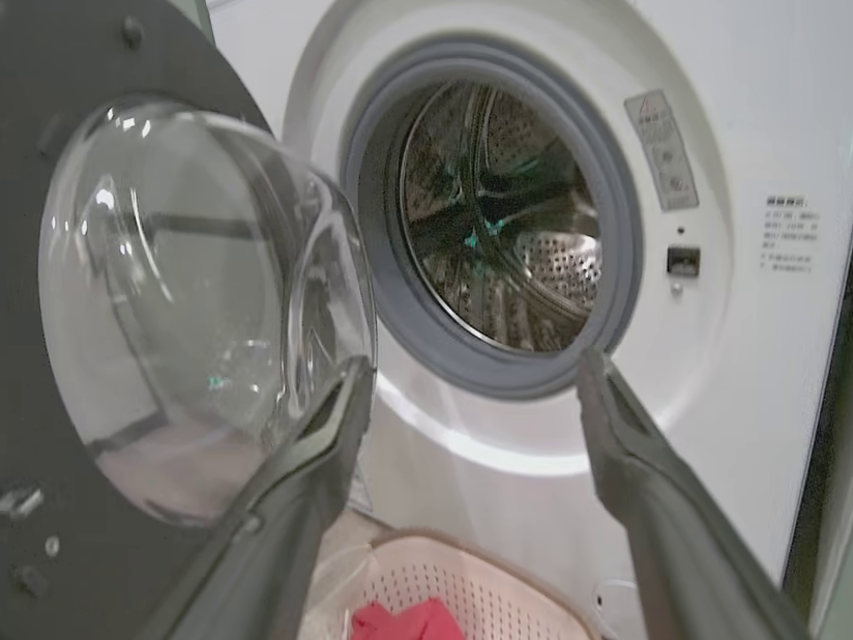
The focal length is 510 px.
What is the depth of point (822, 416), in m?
0.36
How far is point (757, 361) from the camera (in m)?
0.35
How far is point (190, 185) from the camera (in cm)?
27.7
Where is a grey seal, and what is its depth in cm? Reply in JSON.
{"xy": [373, 214], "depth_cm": 56.7}
